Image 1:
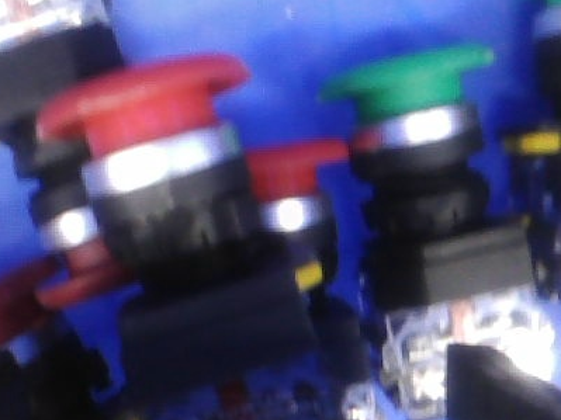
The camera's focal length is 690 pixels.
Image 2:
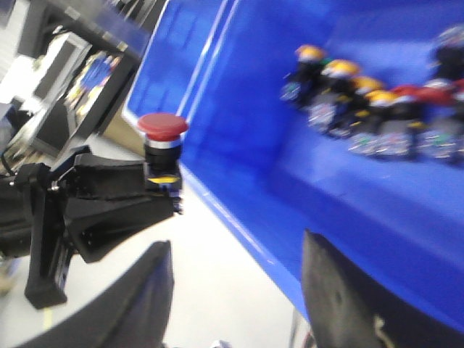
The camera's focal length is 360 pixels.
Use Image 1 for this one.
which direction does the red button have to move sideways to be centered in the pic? right
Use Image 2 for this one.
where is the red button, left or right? left
